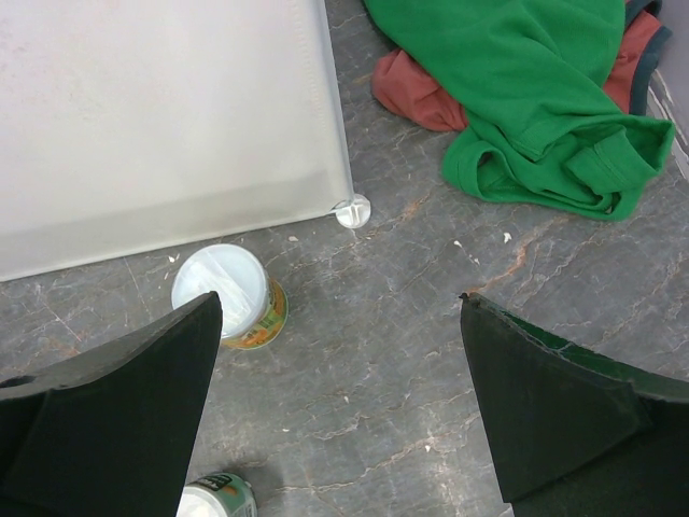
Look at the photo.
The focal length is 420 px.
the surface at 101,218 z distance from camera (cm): 34.2
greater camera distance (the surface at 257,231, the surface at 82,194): surface at 257,231
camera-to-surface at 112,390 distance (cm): 8.1
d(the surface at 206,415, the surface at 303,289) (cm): 14.3
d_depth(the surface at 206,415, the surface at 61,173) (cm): 9.8
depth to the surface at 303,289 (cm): 40.3
